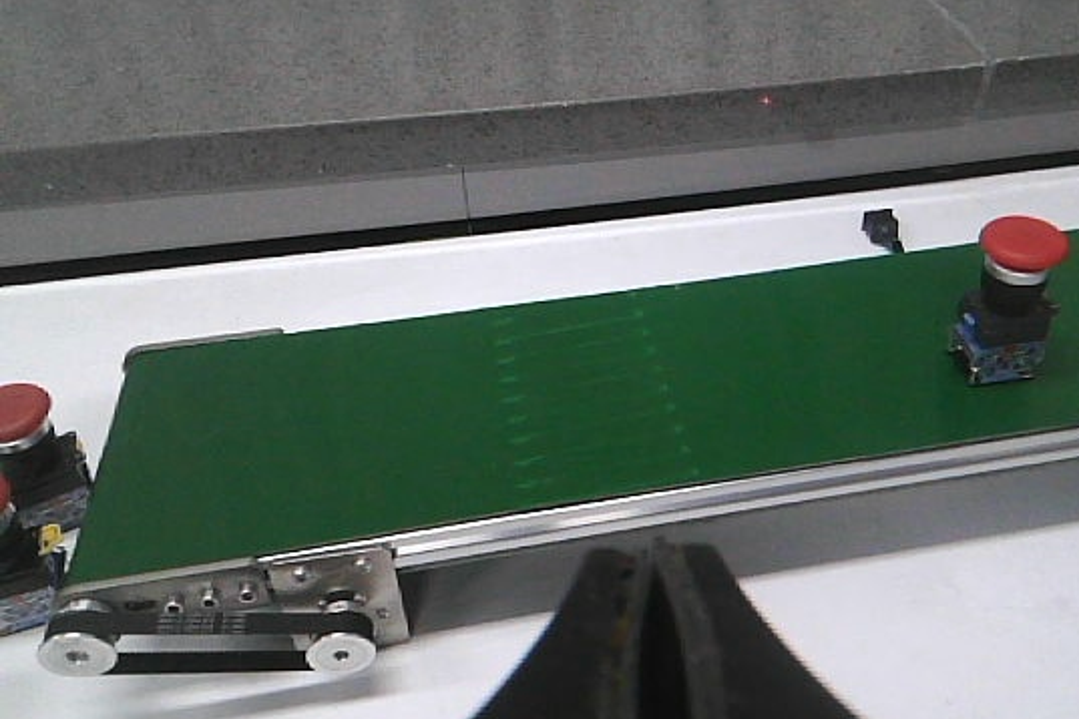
Which thirds line would the red button at (1025, 244) have to cross the centre of the frame to reach: right or left? Left
To move the red button at (1025, 244) toward the frame edge it is already nearest, should the wrist yaw left or right? Left
